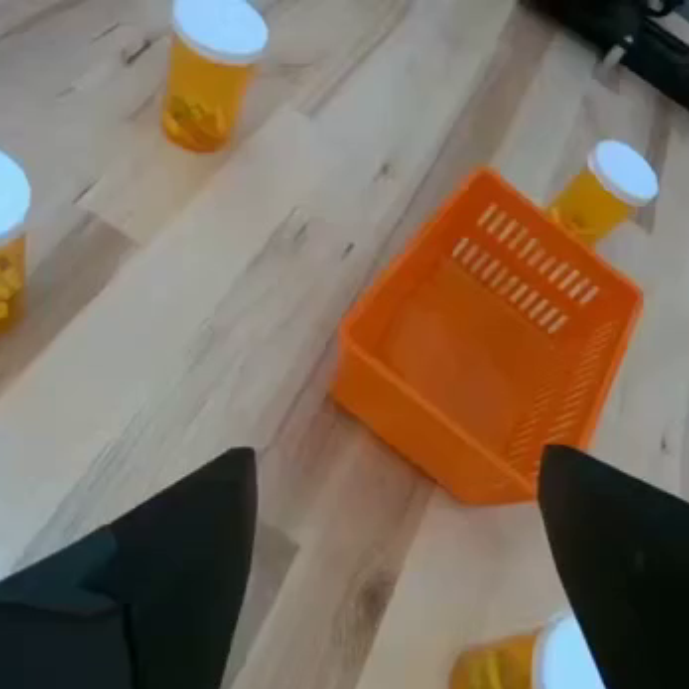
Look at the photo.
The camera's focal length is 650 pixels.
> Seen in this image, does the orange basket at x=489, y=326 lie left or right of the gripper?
Right.
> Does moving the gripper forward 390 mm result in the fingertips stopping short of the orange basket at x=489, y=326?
No.
